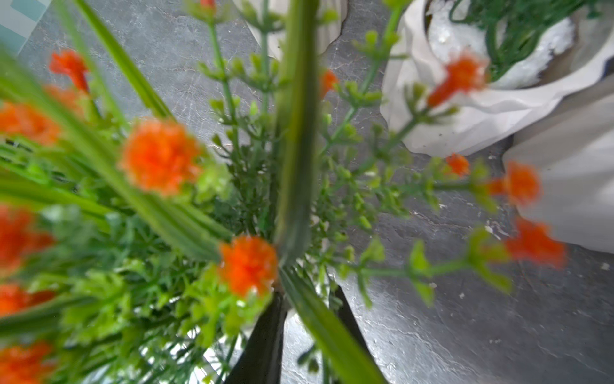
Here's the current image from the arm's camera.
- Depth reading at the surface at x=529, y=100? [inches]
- Close to 3.5 inches.
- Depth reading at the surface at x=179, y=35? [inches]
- Close to 9.4 inches.
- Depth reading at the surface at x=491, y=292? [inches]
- Close to 5.8 inches.
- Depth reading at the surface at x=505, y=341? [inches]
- Close to 5.6 inches.
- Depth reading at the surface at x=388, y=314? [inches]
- Close to 6.3 inches.
